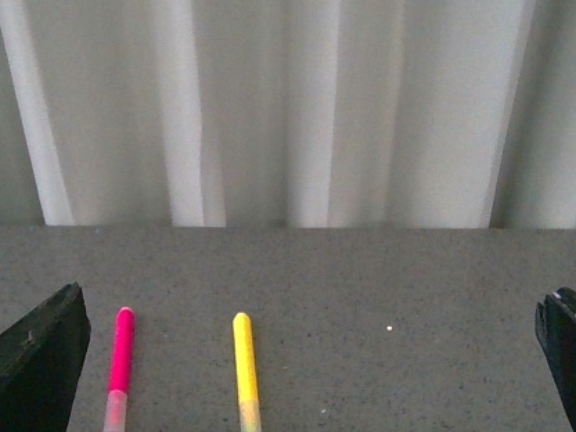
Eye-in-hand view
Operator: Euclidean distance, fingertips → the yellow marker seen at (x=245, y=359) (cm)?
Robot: 37.7
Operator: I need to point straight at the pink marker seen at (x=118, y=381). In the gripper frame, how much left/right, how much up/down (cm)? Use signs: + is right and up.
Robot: (-12.2, -29.0)
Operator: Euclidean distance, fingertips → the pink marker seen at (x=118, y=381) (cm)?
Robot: 38.6
